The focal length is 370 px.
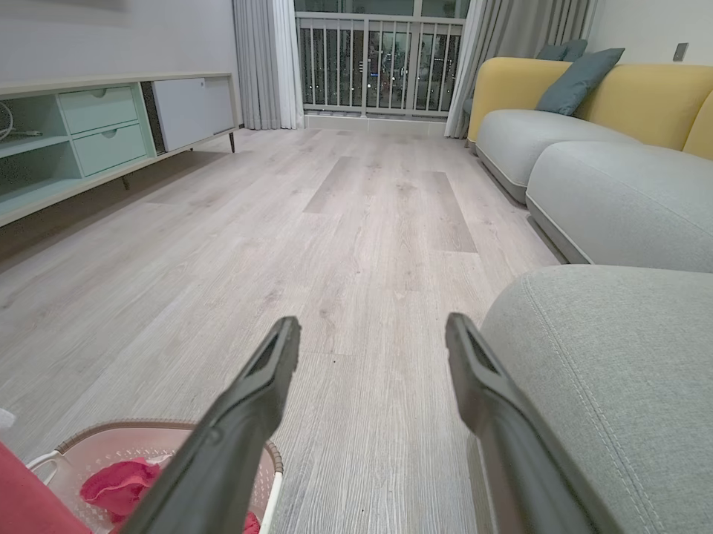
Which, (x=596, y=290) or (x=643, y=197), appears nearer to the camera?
(x=596, y=290)

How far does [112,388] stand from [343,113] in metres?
3.873

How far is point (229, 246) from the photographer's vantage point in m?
1.383

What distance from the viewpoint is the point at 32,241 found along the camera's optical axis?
1.383 m

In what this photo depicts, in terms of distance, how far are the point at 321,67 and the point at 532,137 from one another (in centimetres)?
291.7

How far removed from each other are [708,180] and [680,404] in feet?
3.193

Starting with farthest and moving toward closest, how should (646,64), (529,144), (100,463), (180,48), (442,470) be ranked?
(180,48)
(646,64)
(529,144)
(442,470)
(100,463)

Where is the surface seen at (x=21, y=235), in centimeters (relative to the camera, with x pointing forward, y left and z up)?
(142.7, 128.5, 12.1)

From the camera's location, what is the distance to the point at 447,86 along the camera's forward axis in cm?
392.5

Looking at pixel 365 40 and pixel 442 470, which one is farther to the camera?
pixel 365 40

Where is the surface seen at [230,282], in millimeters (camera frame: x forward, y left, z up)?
(1147, 384, -50)

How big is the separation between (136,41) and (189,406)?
2.179 metres

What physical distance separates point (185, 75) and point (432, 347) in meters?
1.962

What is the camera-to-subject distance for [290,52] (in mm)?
3361

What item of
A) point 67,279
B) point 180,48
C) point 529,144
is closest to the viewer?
point 67,279

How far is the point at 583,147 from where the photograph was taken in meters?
1.375

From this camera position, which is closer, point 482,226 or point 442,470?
point 442,470

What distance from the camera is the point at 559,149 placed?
56.93 inches

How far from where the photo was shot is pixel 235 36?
323.7 centimetres

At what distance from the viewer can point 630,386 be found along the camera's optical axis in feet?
0.996

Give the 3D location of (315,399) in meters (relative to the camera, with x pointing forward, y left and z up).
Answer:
(0.753, 0.083, -0.270)

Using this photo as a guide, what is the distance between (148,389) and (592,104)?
278.3 centimetres

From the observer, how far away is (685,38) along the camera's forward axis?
1998mm
